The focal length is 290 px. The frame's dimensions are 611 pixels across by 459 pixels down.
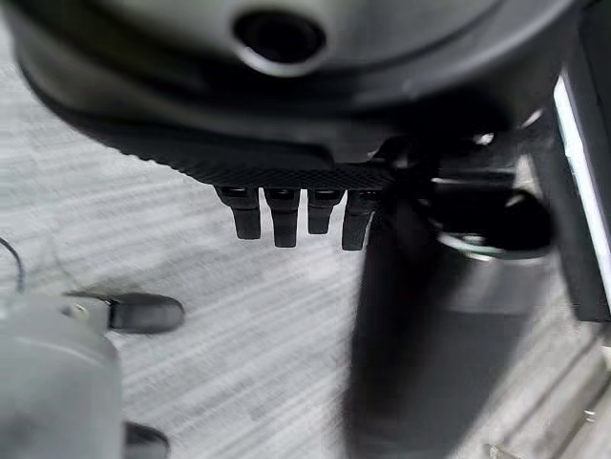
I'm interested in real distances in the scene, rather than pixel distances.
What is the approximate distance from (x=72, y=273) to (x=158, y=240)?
0.461 ft

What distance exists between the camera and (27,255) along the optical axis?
0.464 meters

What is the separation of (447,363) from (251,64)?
3.08 inches

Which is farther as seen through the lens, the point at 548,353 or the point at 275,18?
the point at 548,353

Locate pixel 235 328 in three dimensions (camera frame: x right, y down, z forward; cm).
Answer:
(-17.5, 18.2, 60.2)

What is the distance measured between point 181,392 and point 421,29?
0.661m

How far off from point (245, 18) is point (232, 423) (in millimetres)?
704

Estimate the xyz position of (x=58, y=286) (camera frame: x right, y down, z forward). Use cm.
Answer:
(-43.5, 7.6, 48.1)

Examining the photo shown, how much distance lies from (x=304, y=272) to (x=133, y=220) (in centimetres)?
35.4

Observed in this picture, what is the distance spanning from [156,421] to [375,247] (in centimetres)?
65.0

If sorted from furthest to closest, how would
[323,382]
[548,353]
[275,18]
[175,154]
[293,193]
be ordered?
[548,353] > [323,382] > [293,193] > [175,154] > [275,18]

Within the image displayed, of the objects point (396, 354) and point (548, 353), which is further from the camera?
point (548, 353)

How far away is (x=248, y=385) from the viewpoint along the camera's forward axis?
609 mm

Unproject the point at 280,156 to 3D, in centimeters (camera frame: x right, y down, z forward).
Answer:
(-0.9, -1.9, 6.5)

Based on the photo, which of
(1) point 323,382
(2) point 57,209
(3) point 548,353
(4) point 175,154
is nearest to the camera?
(4) point 175,154

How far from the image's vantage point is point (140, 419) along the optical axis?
52.2 cm

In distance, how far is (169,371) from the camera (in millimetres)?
543

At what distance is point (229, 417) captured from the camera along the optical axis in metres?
0.592

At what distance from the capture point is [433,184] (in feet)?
0.203

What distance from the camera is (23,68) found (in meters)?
0.051

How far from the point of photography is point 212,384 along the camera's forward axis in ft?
1.895

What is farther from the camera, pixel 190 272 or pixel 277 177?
pixel 190 272

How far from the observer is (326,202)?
0.126 m
